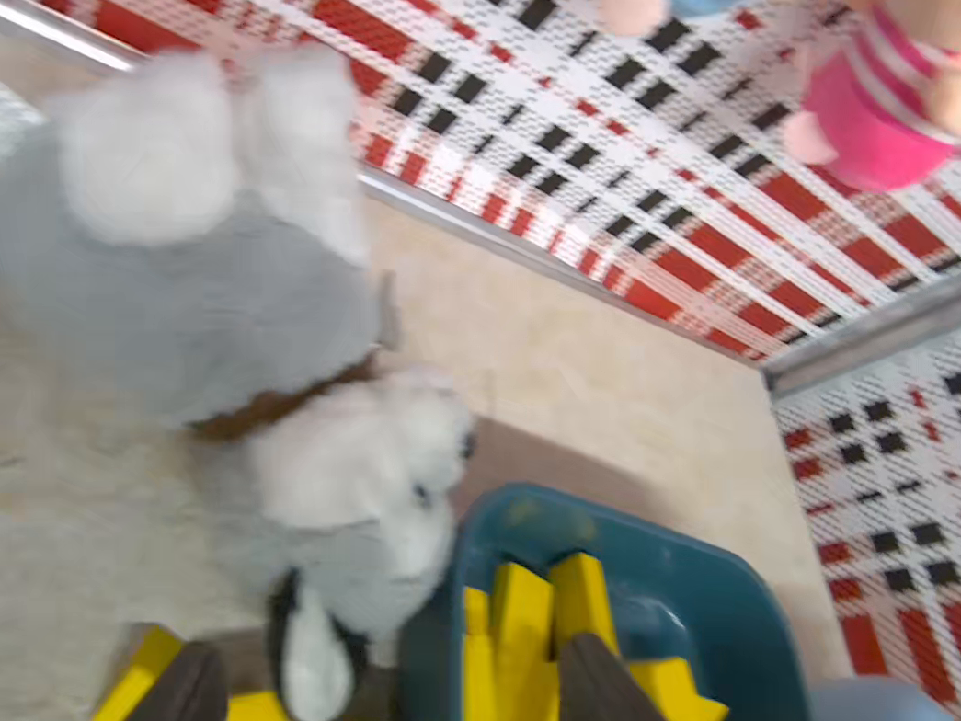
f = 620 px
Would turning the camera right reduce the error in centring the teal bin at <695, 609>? Yes
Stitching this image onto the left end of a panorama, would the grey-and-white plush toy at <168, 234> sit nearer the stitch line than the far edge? No
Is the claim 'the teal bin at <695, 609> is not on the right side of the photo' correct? No
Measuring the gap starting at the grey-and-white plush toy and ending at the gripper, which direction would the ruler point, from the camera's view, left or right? Right
